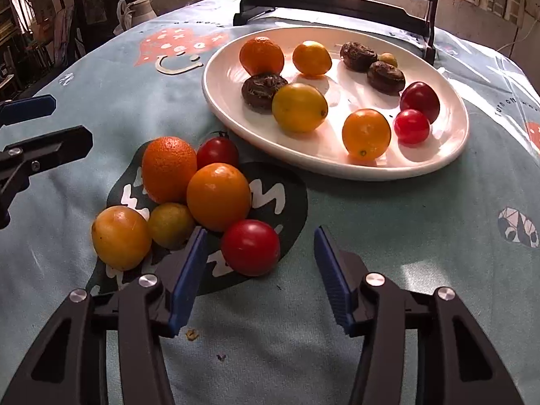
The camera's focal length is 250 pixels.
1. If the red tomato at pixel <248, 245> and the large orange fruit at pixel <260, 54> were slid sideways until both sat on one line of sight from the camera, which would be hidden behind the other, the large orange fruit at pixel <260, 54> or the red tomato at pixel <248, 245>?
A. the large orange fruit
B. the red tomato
A
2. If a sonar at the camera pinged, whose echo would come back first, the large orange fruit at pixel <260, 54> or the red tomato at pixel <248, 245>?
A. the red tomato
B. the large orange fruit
A
